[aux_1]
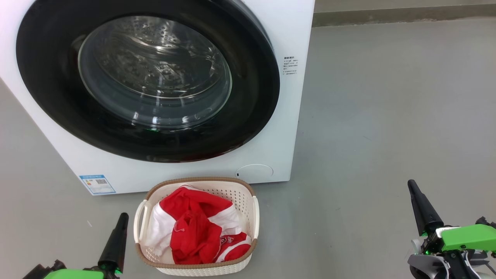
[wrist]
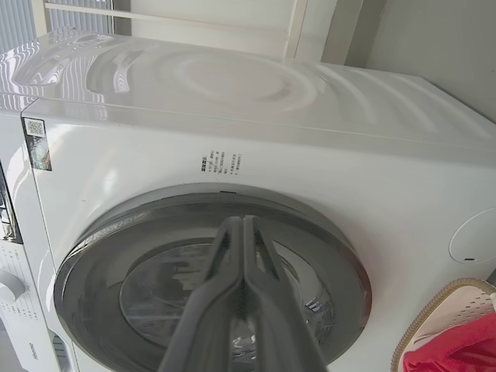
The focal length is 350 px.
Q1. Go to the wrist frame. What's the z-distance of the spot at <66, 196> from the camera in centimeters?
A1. Depth: 42.0 cm.

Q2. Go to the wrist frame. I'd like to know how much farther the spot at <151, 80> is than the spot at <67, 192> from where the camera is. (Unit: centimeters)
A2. It's 8.4 cm farther away.

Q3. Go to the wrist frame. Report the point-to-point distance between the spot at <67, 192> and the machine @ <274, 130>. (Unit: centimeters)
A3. Around 26.5 cm.

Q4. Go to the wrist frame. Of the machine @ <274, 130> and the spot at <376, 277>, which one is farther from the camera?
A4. The more distant is the spot at <376, 277>.

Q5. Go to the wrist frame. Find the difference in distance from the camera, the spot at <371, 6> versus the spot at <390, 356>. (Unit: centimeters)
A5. It's 42.9 cm deeper.

